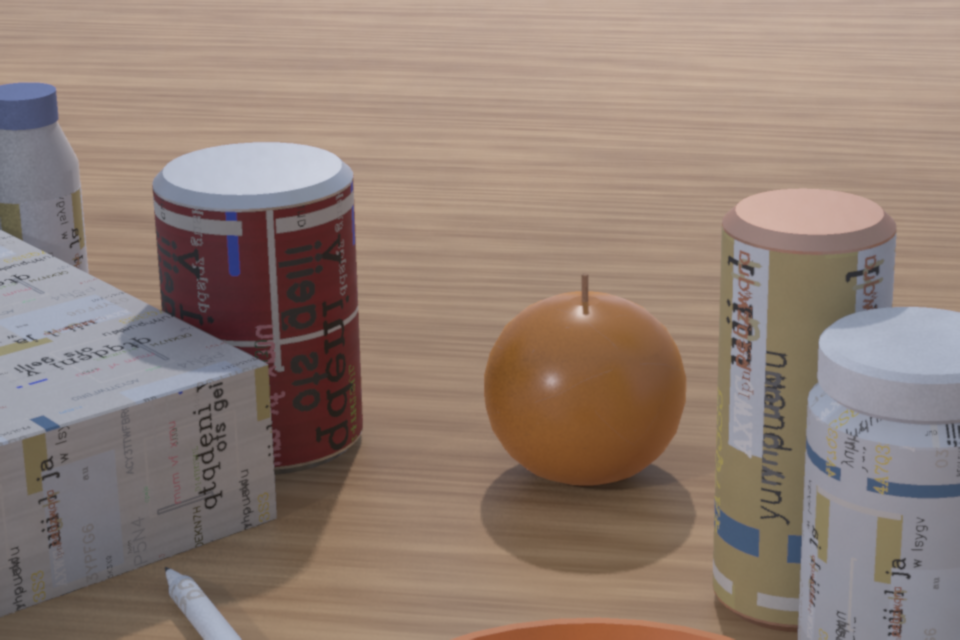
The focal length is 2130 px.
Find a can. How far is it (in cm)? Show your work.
Position in the image: (271, 280)
Edges: (165, 312), (357, 305)
Span in pixels = √((357 - 165)² + (312 - 305)²) = 192 px
Real span ≈ 7.1 cm
Distance = focal length × real span / span in pixels = 2130 × 7.1 / 192 = 78.8 cm
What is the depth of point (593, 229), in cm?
105.8
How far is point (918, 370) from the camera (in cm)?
58.7
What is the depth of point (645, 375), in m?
0.751
